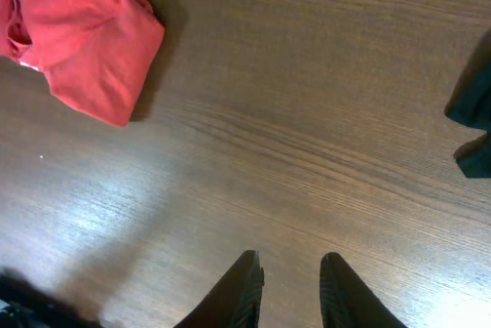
### Where is the cloth near (74, 25) vertically relative to where my hand is pointing, in the wrist camera image?
a) 0.053 m up b) 0.053 m down
a

### Looking at the image, how far left or right of the fingertips is the cloth near (74, 25)?
a) 0.247 m left b) 0.247 m right
a

### depth of the cloth near (74, 25)
a) 0.044 m b) 0.178 m c) 0.356 m d) 0.089 m
c

